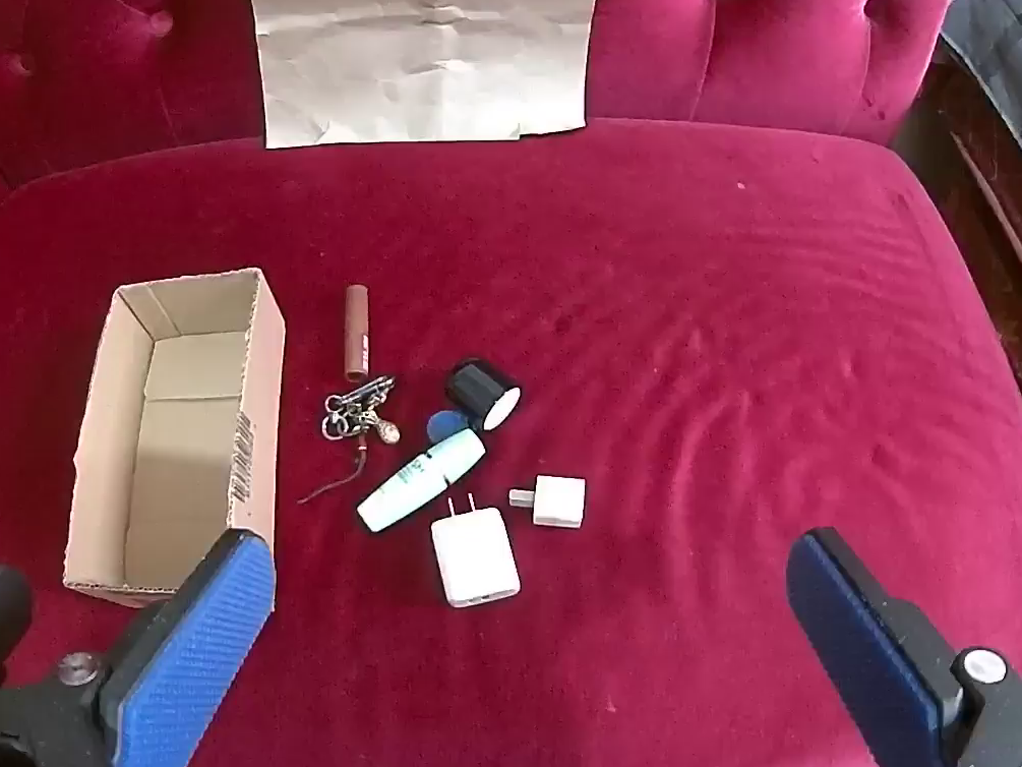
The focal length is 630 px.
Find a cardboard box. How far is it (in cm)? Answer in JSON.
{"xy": [176, 444], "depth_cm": 38.1}
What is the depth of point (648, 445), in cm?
40.9
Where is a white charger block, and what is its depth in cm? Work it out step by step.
Position in the image: (470, 544)
Edge pixels: (438, 565), (510, 548)
Apparent size = sqrt((510 - 438)**2 + (565 - 548)**2) = 74 px
Actual size ~ 4.3 cm
Depth = focal length * actual size / apparent size = 630 * 4.3 / 74 = 36.6 cm
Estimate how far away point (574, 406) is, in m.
0.420
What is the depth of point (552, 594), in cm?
35.7
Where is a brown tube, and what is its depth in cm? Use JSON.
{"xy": [356, 314], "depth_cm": 43.0}
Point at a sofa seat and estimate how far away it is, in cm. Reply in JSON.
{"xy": [740, 329], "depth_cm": 45.7}
